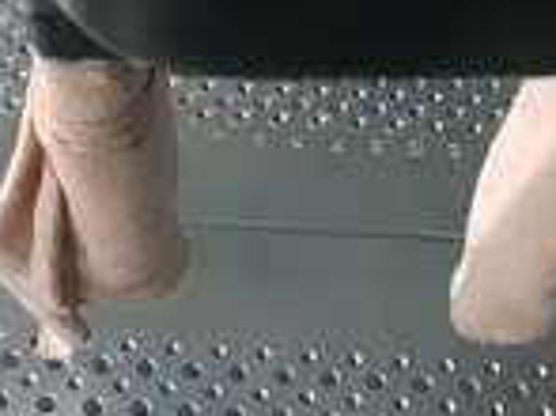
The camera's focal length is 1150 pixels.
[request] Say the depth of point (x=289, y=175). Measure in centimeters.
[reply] 56.6 centimeters.
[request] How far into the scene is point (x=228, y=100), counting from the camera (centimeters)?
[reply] 59.7 centimeters.
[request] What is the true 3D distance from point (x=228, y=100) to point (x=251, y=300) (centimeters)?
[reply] 12.5 centimeters.
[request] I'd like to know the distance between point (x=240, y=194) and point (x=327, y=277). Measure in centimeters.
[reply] 6.4 centimeters.
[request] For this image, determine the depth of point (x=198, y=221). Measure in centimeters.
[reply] 54.7 centimeters.
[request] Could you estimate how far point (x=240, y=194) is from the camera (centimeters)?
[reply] 55.9 centimeters.
